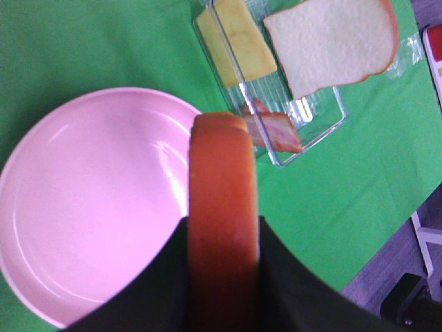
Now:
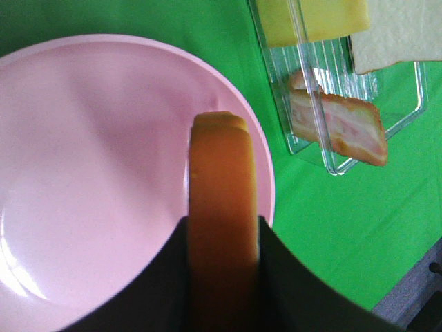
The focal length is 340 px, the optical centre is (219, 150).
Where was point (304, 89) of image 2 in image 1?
[250, 111]
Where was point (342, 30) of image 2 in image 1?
[261, 72]
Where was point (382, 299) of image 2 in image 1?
[353, 278]
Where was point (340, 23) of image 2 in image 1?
[260, 68]
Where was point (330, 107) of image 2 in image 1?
[267, 120]
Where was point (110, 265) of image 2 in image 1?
[131, 237]
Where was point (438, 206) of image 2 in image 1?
[392, 199]
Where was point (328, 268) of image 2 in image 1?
[298, 248]
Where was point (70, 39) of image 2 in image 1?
[100, 94]
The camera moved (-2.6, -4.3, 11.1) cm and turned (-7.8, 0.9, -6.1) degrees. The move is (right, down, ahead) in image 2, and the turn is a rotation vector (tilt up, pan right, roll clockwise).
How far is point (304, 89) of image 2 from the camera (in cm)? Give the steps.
In image 1: (250, 111)
Lens distortion: small
With the camera's turn undone = (250, 111) rotated by (7.8, -0.9, 6.1) degrees = (252, 67)
Parallax in x = 252 - 304 = -52 px
Pixels from centre = 252 - 219 = 33 px
Depth = (focal length * move right - pixels from centre * move ahead) / parallax = (340 * (-2.6) - 33 * 11.1) / (-52) = (-884 - 366.3) / (-52) = -1250.3 / (-52) = 24.0 cm
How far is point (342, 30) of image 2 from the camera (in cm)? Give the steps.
In image 1: (261, 72)
Lens distortion: small
With the camera's turn undone = (261, 72) rotated by (7.8, -0.9, 6.1) degrees = (268, 27)
Parallax in x = 268 - 342 = -74 px
Pixels from centre = 268 - 219 = 49 px
Depth = (focal length * move right - pixels from centre * move ahead) / parallax = (340 * (-2.6) - 49 * 11.1) / (-74) = (-884 - 543.9) / (-74) = -1427.9 / (-74) = 19.3 cm
